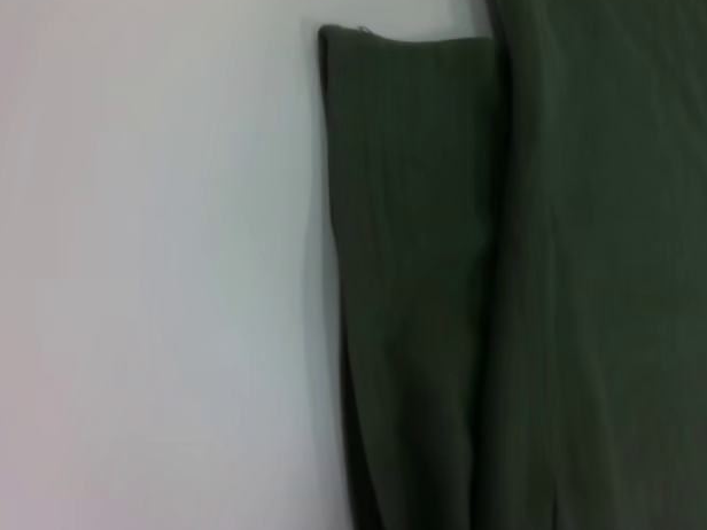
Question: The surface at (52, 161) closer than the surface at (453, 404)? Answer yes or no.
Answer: Yes.

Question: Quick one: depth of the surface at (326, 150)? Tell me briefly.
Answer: Maybe 21.3 cm.

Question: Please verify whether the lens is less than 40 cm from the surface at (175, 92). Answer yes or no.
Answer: Yes.

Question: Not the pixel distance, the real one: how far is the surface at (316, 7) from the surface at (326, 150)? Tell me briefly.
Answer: Just about 4.7 cm.

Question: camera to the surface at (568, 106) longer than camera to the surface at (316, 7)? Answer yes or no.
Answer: Yes.

